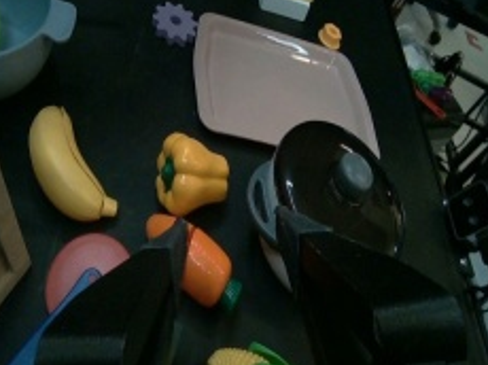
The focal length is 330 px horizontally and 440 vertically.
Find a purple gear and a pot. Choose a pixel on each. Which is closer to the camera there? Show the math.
Purple gear: pixel (175, 24), depth ~ 41.7 cm
Pot: pixel (319, 170), depth ~ 25.1 cm
Depths: 25.1 < 41.7
Answer: pot
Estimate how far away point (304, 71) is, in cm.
45.1
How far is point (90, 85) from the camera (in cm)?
33.9
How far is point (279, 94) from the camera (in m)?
0.41
